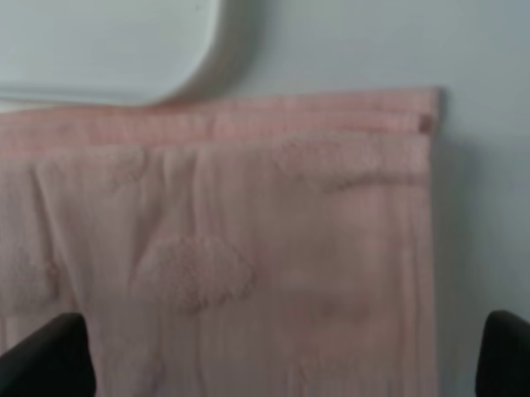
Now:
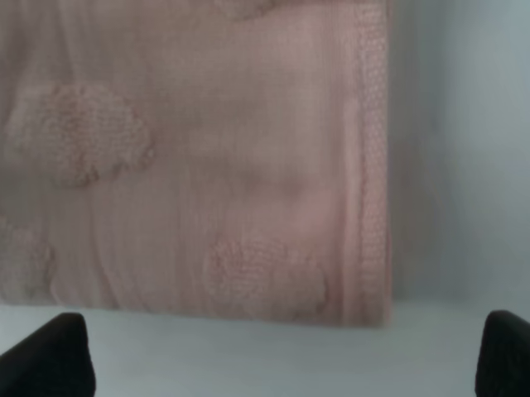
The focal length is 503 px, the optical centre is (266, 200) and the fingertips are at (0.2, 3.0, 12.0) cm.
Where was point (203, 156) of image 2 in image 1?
[292, 289]
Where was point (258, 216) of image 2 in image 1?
[334, 336]
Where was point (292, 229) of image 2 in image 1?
[362, 346]
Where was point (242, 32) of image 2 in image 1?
[325, 202]
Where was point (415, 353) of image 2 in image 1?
out of view
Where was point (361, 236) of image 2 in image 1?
[417, 352]
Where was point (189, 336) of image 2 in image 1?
out of view
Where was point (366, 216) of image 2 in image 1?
[420, 336]
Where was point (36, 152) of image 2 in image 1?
[160, 285]
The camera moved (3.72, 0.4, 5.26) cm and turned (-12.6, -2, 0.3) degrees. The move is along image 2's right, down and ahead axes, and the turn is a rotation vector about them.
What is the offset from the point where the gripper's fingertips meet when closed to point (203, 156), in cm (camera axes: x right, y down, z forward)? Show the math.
In image 1: (292, 289)
Lens distortion: small
Without the rotation = (292, 289) rotated by (12.6, 2, -0.3) degrees = (309, 177)
Shift in x = 309 − 203 = 106 px
Pixels from centre = 309 − 266 = 43 px
Depth = (focal length × move right − pixels from centre × move ahead) / shift = (503 × 3.72 − 43 × 5.26) / 106 = (1871.16 − 226.18) / 106 = 1644.98 / 106 = 15.5 cm
Right of the camera = (x − centre x) × depth / focal length = (203 − 266) × 15.5 / 503 = -1.9 cm
Down from the camera = (y − centre y) × depth / focal length = (156 − 200) × 15.5 / 503 = -1.4 cm
Offset = (right, down, depth) − fingertips = (-1.9, -1.4, 15.5) − (0.2, 3.0, 12.0) = (-2.1, -4.4, 3.5) cm
Between the fingers? no
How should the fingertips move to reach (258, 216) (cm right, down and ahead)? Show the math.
In image 1: (334, 336)
Lens distortion: small
Without the rotation = (334, 336) rotated by (12.6, 2, -0.3) degrees = (350, 222)
Shift in x = 350 − 258 = 92 px
Pixels from centre = 350 − 266 = 84 px
Depth = (focal length × move right − pixels from centre × move ahead) / shift = (503 × 3.72 − 84 × 5.26) / 92 = (1871.16 − 441.84) / 92 = 1429.32 / 92 = 15.5 cm
Right of the camera = (x − centre x) × depth / focal length = (258 − 266) × 15.5 / 503 = -0.2 cm
Down from the camera = (y − centre y) × depth / focal length = (216 − 200) × 15.5 / 503 = 0.5 cm
Offset = (right, down, depth) − fingertips = (-0.2, 0.5, 15.5) − (0.2, 3.0, 12.0) = (-0.4, -2.5, 3.5) cm
Between the fingers? no
